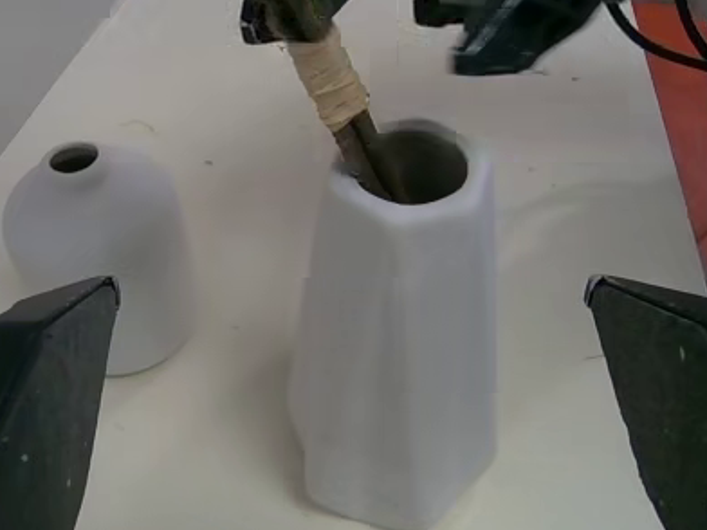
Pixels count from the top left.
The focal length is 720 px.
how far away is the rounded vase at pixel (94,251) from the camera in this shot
26 cm
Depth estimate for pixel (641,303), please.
9 cm
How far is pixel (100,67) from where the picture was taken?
47 cm
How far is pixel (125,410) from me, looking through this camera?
29 cm
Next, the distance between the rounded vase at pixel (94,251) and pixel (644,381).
21 cm
